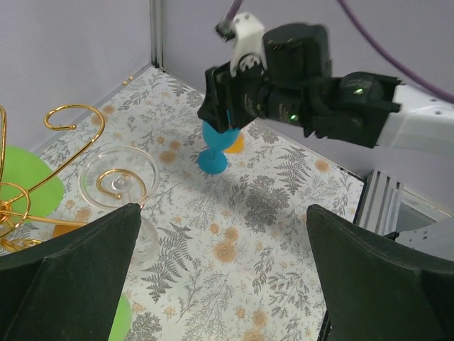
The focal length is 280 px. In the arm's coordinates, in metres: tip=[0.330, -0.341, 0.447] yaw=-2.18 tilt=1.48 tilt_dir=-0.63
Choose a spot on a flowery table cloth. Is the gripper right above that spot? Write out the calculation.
Flowery table cloth: at (232, 276)
Where the gripper would land: (175, 317)
Gap right in the picture: about 0.105 m
Gap up in the picture: about 0.076 m
Picture right, in the arm's axes = (cos(yaw), sin(yaw)) = (cos(-2.18), sin(-2.18)) = (-0.572, -0.820)
Picture up, in the arm's axes = (-sin(yaw), cos(yaw)) = (0.820, -0.572)
Move = gap right * picture right + gap up * picture up = 0.105 * (-0.572, -0.820) + 0.076 * (0.820, -0.572) = (0.002, -0.130) m
Goal = tip + move = (0.330, -0.341) + (0.002, -0.130) = (0.332, -0.471) m
Length of the move = sqrt(0.002^2 + (-0.130)^2) = 0.130 m
Lined up (within 0.02 m)? 0.130 >= 0.02, so no
